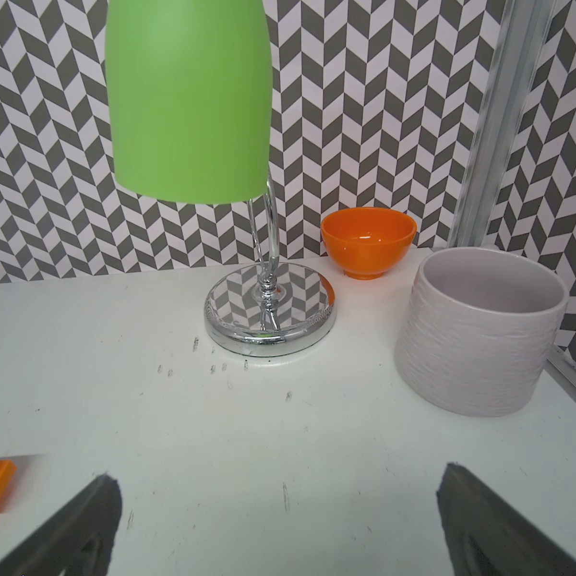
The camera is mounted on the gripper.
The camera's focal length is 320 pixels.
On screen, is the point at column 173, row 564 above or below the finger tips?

The point at column 173, row 564 appears below the finger tips in the picture.

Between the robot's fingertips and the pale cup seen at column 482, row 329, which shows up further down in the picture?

The robot's fingertips are further down in the picture.

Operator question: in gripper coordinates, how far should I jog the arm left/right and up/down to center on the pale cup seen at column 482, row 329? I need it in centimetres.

Move 14.6 centimetres to the right and 2.2 centimetres down.

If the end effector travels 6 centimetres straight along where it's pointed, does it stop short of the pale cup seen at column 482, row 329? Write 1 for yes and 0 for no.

1

